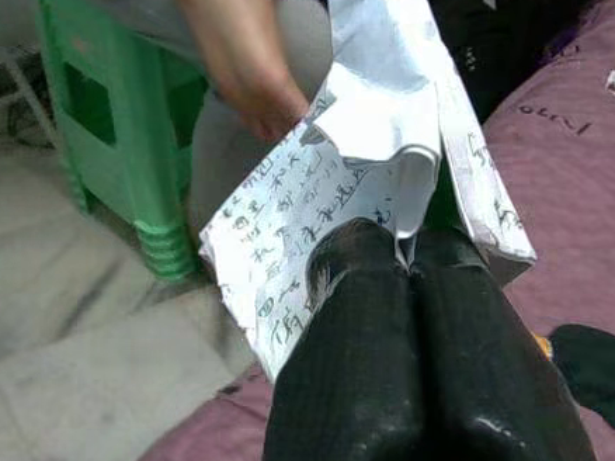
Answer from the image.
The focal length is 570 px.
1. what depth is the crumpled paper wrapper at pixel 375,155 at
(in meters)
0.095
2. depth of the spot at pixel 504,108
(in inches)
27.0
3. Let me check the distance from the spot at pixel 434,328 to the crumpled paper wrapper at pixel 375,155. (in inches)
1.5
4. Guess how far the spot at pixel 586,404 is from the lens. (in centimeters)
38.5
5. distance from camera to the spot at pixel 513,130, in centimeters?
64.2
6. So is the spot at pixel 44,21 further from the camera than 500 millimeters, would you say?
yes
